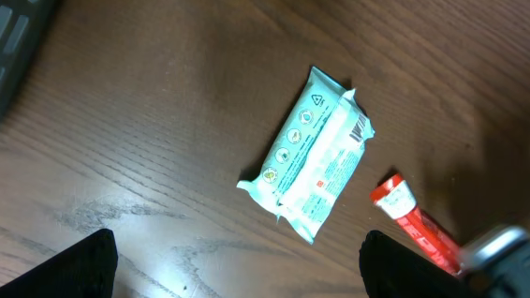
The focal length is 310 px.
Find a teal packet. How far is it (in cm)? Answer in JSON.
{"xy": [318, 148], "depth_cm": 25.3}
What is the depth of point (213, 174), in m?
0.270
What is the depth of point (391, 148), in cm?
28.8
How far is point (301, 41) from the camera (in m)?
0.267
